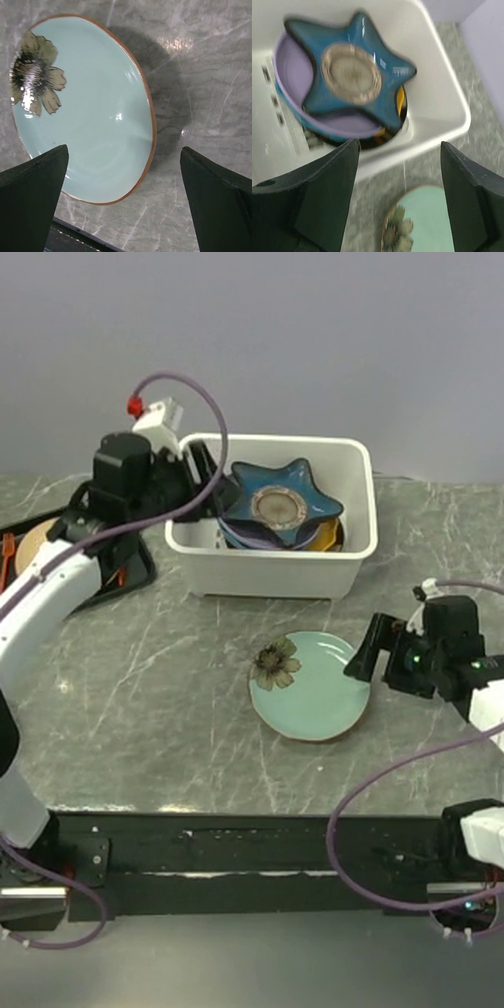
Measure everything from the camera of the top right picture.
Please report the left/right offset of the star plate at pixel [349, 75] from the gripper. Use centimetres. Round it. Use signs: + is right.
-9
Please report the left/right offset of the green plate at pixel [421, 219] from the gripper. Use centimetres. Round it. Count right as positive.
+3
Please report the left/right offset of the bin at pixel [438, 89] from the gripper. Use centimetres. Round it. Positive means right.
+6
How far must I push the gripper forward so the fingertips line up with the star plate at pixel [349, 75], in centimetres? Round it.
19
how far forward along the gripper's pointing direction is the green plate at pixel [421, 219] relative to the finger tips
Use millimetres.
37
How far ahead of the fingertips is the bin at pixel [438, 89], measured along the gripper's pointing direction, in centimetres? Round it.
23
